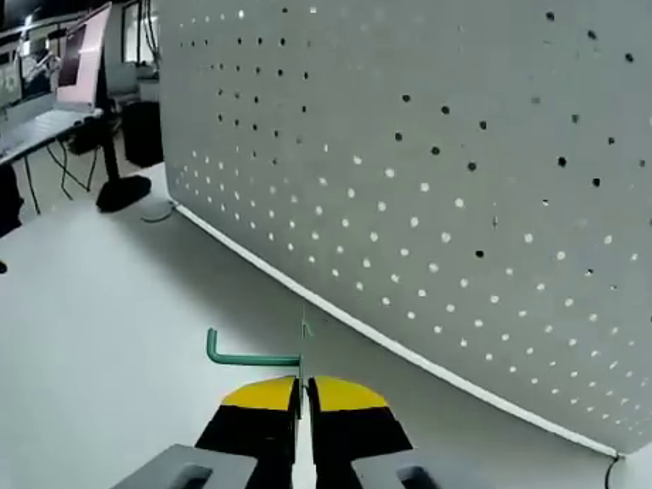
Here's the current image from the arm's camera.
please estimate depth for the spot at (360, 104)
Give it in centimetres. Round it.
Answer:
The z-distance from the camera to the spot at (360, 104) is 18 centimetres.
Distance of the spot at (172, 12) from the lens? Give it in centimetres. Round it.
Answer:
Looking through the camera, the spot at (172, 12) is about 23 centimetres away.
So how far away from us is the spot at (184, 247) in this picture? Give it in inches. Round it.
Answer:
The camera sees the spot at (184, 247) at a depth of 13 inches.
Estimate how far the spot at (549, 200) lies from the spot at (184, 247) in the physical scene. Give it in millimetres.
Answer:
From the spot at (184, 247) to the spot at (549, 200) it is 364 millimetres.
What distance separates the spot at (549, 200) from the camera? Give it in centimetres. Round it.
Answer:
The range from the camera to the spot at (549, 200) is 14 centimetres.
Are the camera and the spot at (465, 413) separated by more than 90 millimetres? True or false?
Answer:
true
